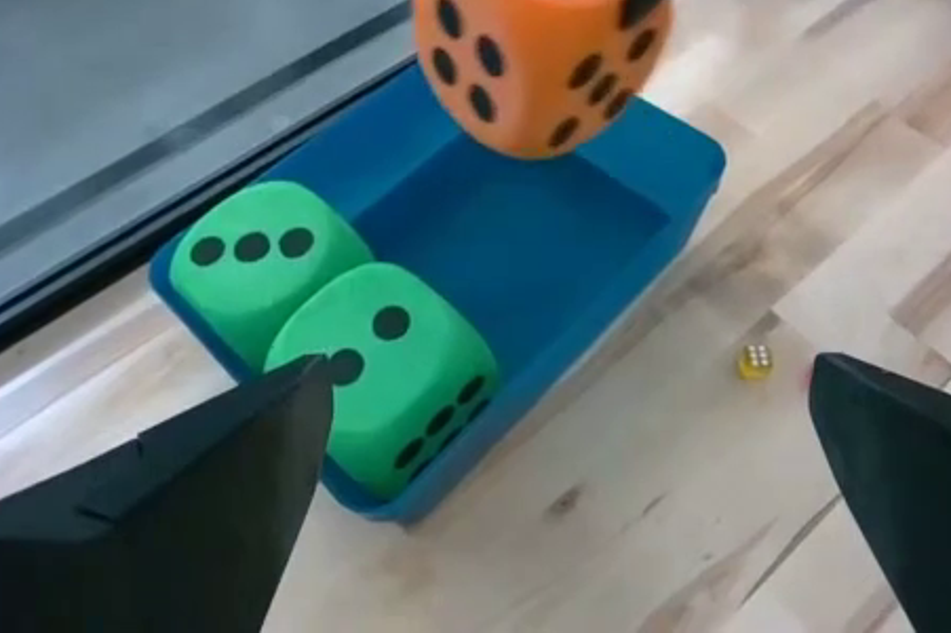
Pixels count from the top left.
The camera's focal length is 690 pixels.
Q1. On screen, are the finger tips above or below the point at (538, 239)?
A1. In the 2D image, the finger tips are below the point at (538, 239).

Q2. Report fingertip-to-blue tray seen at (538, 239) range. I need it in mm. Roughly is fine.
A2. The blue tray is 305 millimeters away.

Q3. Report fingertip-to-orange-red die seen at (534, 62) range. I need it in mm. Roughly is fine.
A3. The orange-red die seen at (534, 62) is 162 millimeters away.

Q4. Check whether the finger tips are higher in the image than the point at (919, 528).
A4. Yes.

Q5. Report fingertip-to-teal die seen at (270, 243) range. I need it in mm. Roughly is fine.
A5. The teal die seen at (270, 243) is 252 millimeters away.

